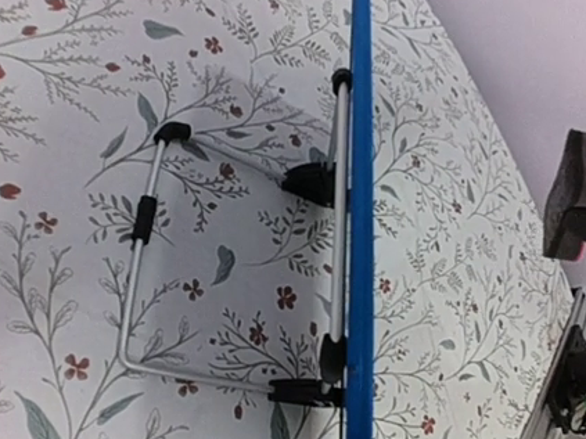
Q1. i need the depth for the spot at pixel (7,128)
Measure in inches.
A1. 8.9 inches.

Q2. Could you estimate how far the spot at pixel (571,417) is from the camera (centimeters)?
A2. 50.7 centimeters.

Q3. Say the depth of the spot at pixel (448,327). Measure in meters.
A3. 0.415 meters.

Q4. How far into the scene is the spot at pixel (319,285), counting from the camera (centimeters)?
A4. 33.3 centimeters.

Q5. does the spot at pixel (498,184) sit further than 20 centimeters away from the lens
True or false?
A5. True.

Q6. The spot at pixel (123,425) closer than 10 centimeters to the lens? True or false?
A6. False.

